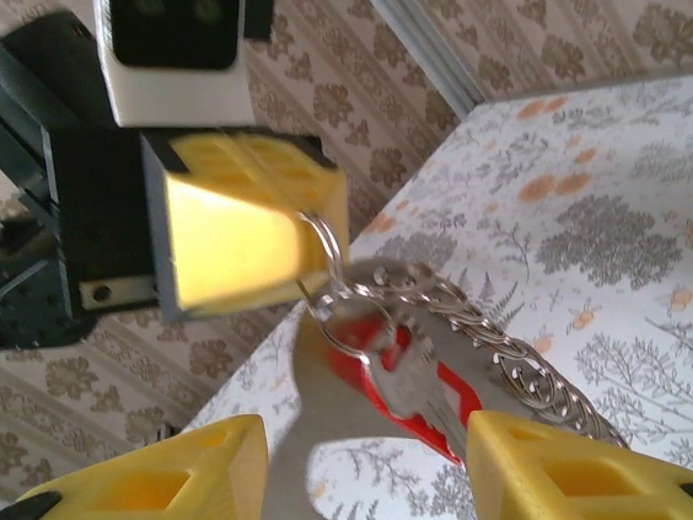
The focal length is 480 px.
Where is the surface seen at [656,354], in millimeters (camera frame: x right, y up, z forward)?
(189, -58, 284)

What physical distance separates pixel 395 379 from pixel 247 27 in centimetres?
13.7

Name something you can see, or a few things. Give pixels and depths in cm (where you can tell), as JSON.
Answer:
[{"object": "red key", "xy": [465, 393], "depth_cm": 11.5}, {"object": "keyring", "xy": [397, 379]}]

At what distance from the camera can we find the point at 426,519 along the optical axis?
12.64 inches

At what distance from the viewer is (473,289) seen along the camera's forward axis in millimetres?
451

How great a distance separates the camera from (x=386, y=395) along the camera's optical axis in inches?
4.12

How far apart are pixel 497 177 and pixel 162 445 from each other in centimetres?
54.0

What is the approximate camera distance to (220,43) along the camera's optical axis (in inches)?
6.46

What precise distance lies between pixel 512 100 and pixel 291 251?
2.207ft

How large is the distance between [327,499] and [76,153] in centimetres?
34.8

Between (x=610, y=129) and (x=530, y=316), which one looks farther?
(x=610, y=129)

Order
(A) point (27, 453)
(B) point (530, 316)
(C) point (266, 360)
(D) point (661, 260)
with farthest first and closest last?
(A) point (27, 453), (C) point (266, 360), (B) point (530, 316), (D) point (661, 260)

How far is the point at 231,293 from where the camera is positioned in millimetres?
118

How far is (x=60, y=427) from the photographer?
2.359 feet

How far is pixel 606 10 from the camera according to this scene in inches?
19.68

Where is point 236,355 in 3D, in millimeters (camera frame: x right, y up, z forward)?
(-178, -155, 785)

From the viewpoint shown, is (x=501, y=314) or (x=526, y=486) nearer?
(x=526, y=486)

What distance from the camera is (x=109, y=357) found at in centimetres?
72.2
